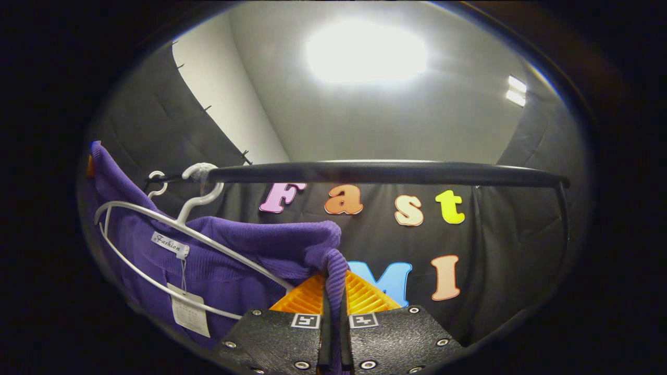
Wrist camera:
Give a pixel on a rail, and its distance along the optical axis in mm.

(385, 171), 105mm

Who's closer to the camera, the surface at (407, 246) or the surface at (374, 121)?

The surface at (407, 246).

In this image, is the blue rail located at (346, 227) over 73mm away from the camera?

Not in view.

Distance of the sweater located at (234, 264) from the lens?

123mm.

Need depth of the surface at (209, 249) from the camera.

117mm.

